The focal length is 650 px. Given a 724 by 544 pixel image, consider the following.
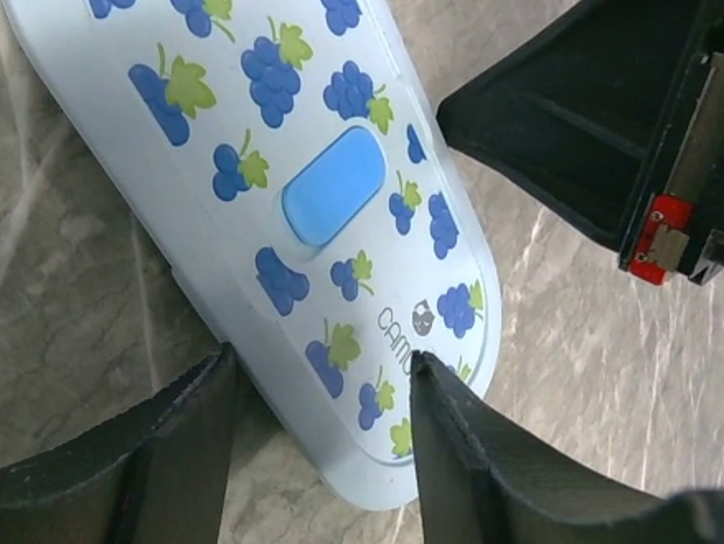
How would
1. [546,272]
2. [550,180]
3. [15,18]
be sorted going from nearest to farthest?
[15,18], [550,180], [546,272]

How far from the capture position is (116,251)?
142 millimetres

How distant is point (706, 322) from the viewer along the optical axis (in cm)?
41.2

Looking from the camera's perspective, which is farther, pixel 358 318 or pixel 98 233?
pixel 358 318

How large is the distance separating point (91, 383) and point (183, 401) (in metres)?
0.04

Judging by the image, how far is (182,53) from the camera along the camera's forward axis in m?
0.14

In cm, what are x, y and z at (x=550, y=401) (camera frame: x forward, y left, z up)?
(27.5, -8.0, -5.5)

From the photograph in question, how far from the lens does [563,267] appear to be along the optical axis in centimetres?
28.1

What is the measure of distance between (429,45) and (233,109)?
9.2 cm

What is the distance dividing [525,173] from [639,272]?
0.164ft

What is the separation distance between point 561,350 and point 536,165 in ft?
0.40

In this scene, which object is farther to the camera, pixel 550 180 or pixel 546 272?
pixel 546 272

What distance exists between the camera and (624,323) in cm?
32.5

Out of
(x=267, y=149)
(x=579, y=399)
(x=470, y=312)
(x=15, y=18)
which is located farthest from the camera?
(x=579, y=399)

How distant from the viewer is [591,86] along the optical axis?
16.5 cm

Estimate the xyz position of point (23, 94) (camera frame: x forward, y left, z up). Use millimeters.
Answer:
(128, 68, 35)

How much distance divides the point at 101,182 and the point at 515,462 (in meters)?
0.10

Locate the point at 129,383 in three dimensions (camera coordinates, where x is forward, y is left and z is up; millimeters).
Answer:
(144, 53, -25)

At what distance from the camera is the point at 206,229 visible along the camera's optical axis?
145mm

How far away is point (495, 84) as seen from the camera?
187 millimetres

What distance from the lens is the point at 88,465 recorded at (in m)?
0.08

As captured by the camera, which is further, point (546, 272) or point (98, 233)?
point (546, 272)

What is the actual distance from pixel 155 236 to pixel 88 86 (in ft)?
0.11
